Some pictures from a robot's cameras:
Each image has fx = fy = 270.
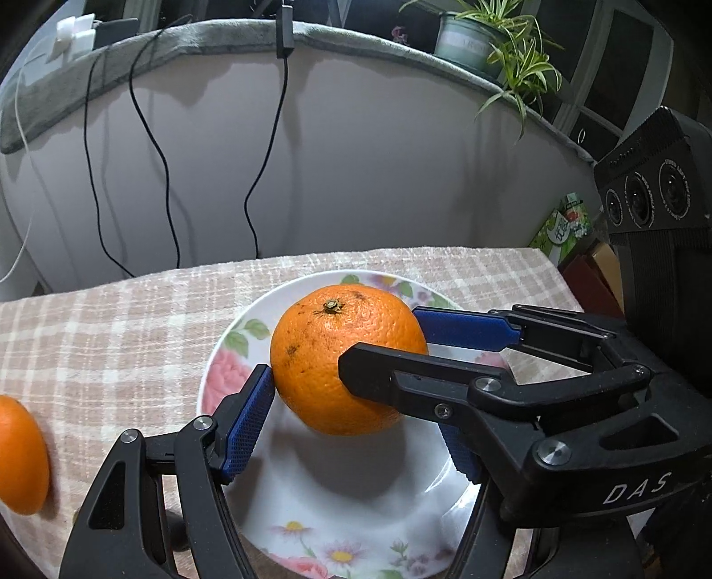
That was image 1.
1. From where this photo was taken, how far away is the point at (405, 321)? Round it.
11 cm
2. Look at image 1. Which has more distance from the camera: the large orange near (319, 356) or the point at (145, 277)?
The point at (145, 277)
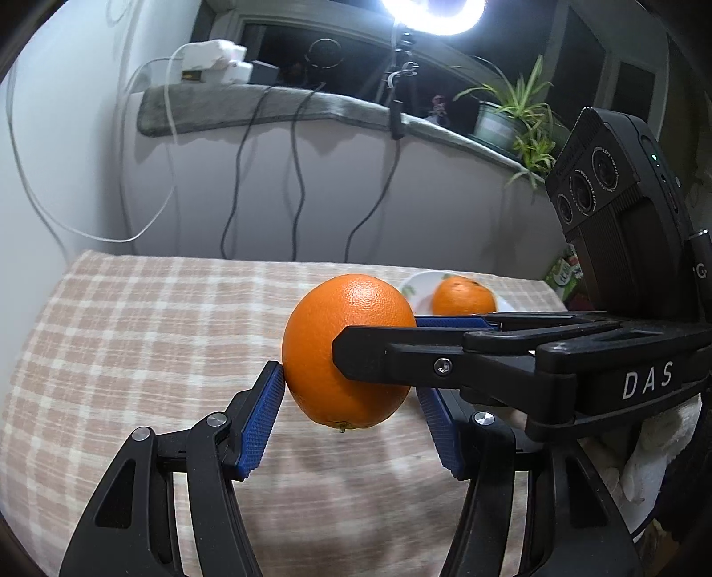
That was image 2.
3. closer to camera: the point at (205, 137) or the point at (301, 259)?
The point at (205, 137)
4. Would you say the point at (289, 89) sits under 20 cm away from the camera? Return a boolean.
False
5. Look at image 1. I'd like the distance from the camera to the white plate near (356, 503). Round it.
11 cm
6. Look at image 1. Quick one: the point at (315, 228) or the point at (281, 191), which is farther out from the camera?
The point at (315, 228)
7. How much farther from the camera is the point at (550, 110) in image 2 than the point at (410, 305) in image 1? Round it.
22 cm
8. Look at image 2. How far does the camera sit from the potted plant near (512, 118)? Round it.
44 cm
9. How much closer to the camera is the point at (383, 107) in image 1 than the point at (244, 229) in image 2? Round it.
17 cm
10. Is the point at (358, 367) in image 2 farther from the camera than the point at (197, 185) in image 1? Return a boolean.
False
